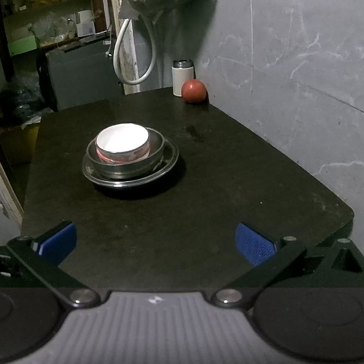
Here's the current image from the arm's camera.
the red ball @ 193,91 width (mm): 74
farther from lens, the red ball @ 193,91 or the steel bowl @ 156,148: red ball
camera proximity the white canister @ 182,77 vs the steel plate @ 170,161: steel plate
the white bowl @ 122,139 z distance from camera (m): 0.394
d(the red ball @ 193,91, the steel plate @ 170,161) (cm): 33.8
